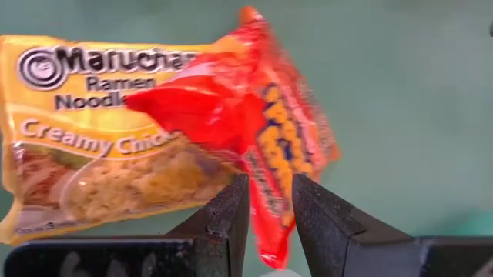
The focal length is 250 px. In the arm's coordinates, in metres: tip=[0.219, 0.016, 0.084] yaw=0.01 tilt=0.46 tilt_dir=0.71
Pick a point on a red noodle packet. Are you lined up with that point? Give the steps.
Red noodle packet: at (262, 131)
Where the gripper would land: (248, 173)
Offset right in the picture ≈ 0.010 m
Offset up in the picture ≈ 0.022 m
Picture right, in the arm's axes = (cos(yaw), sin(yaw)) = (cos(0.01), sin(0.01)) = (1.000, 0.010)
Picture up, in the arm's axes = (-sin(yaw), cos(yaw)) = (-0.010, 1.000)
Move = offset right * picture right + offset up * picture up = 0.010 * (1.000, 0.010) + 0.022 * (-0.010, 1.000) = (0.010, 0.022) m
New position = tip + move = (0.219, 0.016) + (0.010, 0.022) = (0.229, 0.038) m
Distance to move = sqrt(0.010^2 + 0.022^2) = 0.024 m
Lined up (within 0.02 m)? 0.024 >= 0.02, so no
